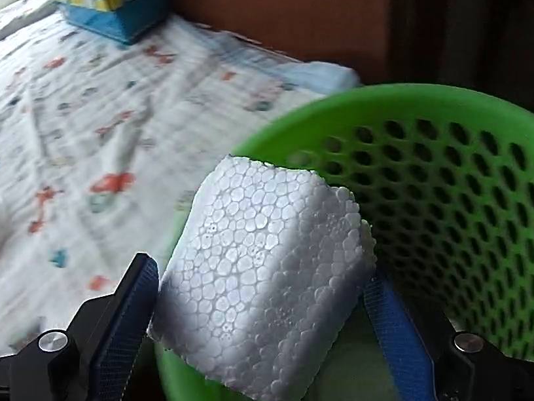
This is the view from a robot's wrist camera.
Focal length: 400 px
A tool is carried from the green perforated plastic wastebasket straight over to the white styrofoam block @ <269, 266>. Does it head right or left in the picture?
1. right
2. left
2
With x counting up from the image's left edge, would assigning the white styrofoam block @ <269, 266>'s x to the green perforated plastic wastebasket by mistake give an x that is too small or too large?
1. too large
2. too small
2
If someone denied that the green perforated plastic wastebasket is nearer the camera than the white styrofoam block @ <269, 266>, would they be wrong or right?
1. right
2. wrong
1
